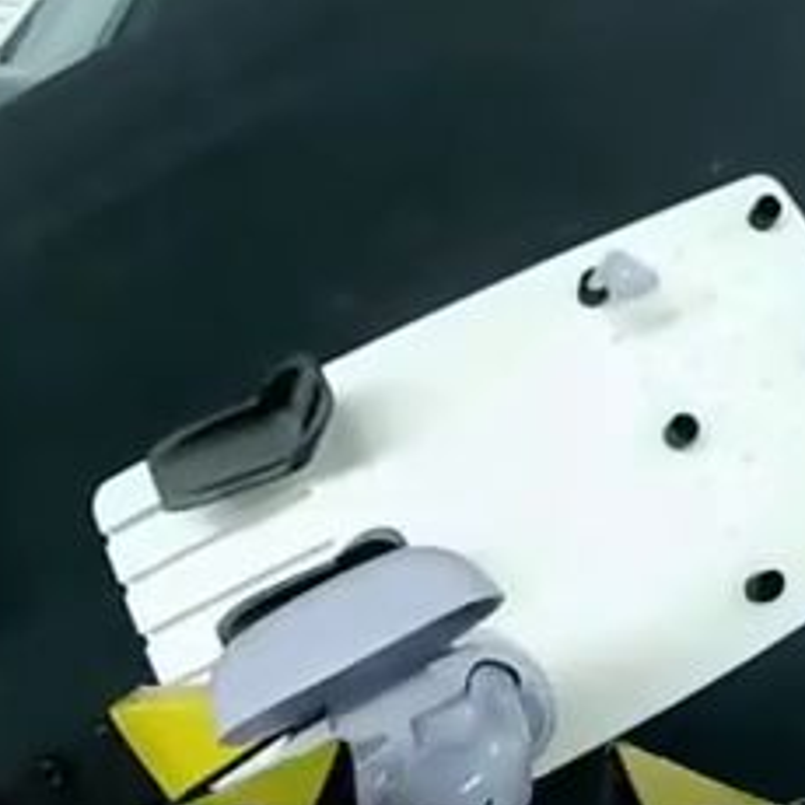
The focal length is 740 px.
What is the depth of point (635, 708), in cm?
23.2
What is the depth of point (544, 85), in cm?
29.3
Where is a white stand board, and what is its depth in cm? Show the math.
Position in the image: (502, 425)
Endpoints: (428, 321), (630, 725)
Span in pixels = sqrt((630 - 428)^2 + (725 - 321)^2) = 452 px
Physical span ≈ 15.6 cm
Distance from the camera = focal length * physical span / span in pixels = 740 * 15.6 / 452 = 25.5 cm
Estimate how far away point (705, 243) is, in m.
0.266
